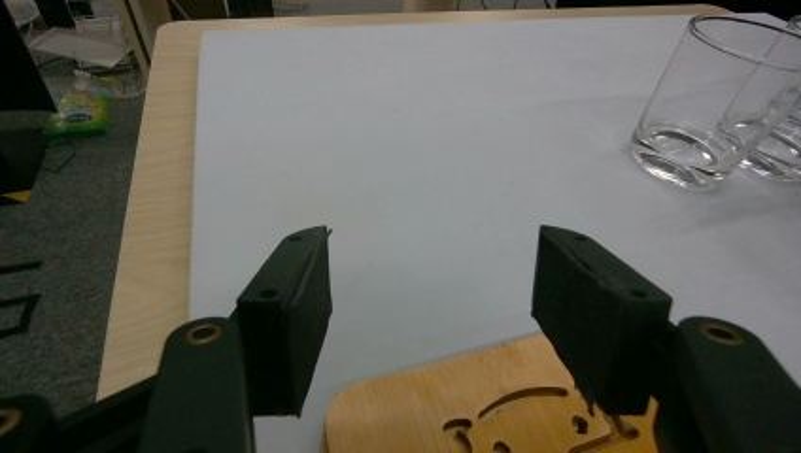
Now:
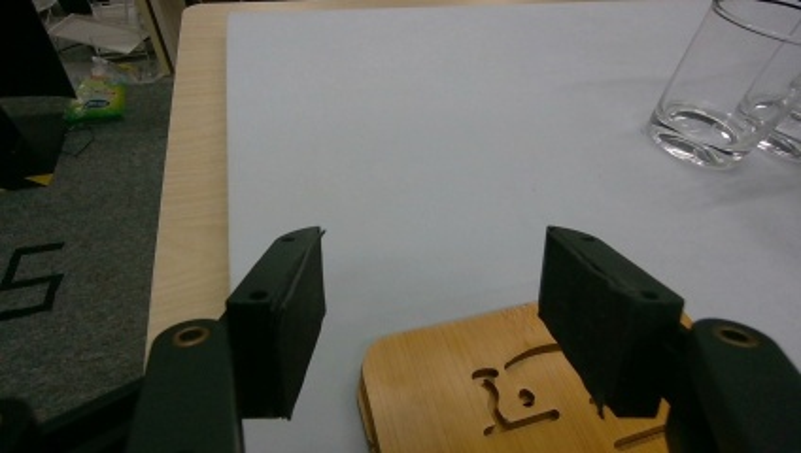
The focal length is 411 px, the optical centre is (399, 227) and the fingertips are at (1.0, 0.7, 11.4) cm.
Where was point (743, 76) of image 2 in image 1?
[721, 96]
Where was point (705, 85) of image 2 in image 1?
[685, 105]
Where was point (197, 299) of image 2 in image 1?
[155, 340]
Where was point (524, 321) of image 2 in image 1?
[500, 364]
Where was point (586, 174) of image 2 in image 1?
[567, 197]
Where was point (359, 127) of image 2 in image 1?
[335, 146]
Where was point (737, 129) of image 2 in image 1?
[718, 149]
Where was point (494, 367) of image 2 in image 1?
[466, 417]
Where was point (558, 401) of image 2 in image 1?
out of view
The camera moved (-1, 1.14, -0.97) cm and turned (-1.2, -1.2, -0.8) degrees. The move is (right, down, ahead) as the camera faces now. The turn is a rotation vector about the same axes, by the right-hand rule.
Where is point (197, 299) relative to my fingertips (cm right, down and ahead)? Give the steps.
In image 1: (155, 340)
Lens distortion: small
Without the rotation = (155, 340) rotated by (1.2, 1.2, 0.8) degrees = (166, 326)
Shift in x = 166 - 197 = -31 px
Pixels from centre = 166 - 399 = -233 px
Depth = (focal length * move right - pixels from centre * move ahead) / shift = (411 * (-1) - (-233) * (-0.97)) / (-31) = (-411 - 226.01) / (-31) = -637.01 / (-31) = 20.5 cm
Right of the camera = (x - centre x) * depth / focal length = (197 - 399) * 20.5 / 411 = -10.1 cm
Down from the camera = (y - centre y) * depth / focal length = (299 - 227) * 20.5 / 411 = 3.6 cm
Offset = (right, down, depth) - fingertips = (-10.1, 3.6, 20.5) - (1.0, 0.7, 11.4) = (-11.1, 2.9, 9.1) cm
Between the fingers? no
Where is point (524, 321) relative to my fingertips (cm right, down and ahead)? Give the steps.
In image 1: (500, 364)
Lens distortion: small
Without the rotation = (500, 364) rotated by (1.2, 1.2, 0.8) degrees = (507, 357)
Shift in y = 357 - 321 = 36 px
Pixels from centre = 357 - 227 = 130 px
Depth = (focal length * move down - pixels from centre * move ahead) / shift = (411 * 1.14 - 130 * (-0.97)) / 36 = (468.54 - (-126.1)) / 36 = 594.64 / 36 = 16.5 cm
Right of the camera = (x - centre x) * depth / focal length = (524 - 399) * 16.5 / 411 = 5.0 cm
Down from the camera = (y - centre y) * depth / focal length = (321 - 227) * 16.5 / 411 = 3.8 cm
Offset = (right, down, depth) - fingertips = (5.0, 3.8, 16.5) - (1.0, 0.7, 11.4) = (4.0, 3.1, 5.1) cm
Between the fingers? no
